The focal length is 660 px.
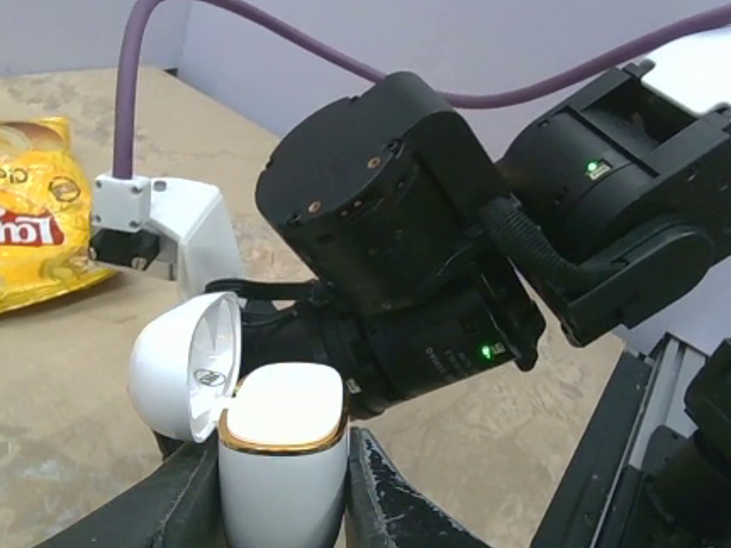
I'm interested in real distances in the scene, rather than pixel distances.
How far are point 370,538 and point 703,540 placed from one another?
464mm

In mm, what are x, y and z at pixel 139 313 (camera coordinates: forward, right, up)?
(474, -165, -28)

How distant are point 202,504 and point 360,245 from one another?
123 millimetres

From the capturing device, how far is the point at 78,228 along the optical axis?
521mm

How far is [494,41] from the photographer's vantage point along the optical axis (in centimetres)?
73.9

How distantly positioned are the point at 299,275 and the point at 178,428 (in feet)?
1.59

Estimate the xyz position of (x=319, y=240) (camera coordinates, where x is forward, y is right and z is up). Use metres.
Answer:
(0.207, -0.014, 0.010)

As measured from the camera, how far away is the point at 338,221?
201mm

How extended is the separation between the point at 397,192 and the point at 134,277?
35.8 centimetres

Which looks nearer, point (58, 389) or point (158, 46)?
point (58, 389)

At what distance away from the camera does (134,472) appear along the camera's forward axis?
0.36m

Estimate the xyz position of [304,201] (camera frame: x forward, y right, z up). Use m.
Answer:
(0.207, -0.019, 0.022)

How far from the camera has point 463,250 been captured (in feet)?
0.75

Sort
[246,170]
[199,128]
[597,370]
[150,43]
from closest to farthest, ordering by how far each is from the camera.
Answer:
[597,370]
[246,170]
[199,128]
[150,43]

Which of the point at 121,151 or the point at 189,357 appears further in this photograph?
the point at 121,151

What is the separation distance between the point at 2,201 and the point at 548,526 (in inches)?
18.31

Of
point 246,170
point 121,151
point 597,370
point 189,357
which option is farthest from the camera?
point 246,170

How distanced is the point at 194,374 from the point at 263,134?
2.495 feet

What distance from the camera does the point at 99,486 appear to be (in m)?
0.34

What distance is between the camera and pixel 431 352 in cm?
25.3

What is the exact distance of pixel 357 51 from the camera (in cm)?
82.0

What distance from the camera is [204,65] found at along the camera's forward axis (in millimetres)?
939

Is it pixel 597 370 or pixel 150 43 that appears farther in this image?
pixel 150 43
